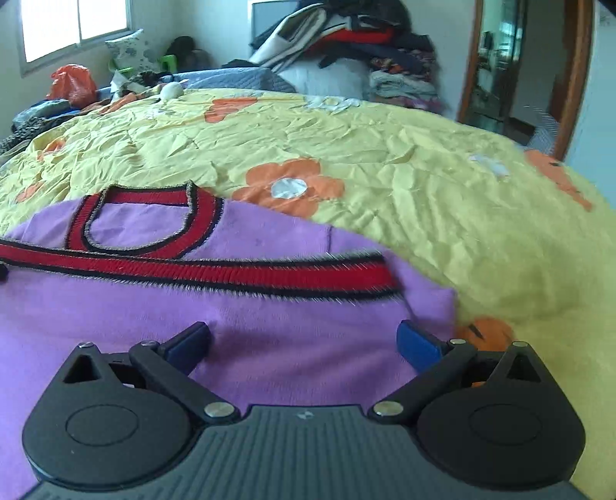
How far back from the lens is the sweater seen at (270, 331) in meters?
roughly 0.150m
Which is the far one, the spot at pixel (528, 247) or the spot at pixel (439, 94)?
the spot at pixel (439, 94)
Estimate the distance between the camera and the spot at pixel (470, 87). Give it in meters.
roughly 1.575m
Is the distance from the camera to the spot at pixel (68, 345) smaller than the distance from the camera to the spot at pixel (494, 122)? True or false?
true
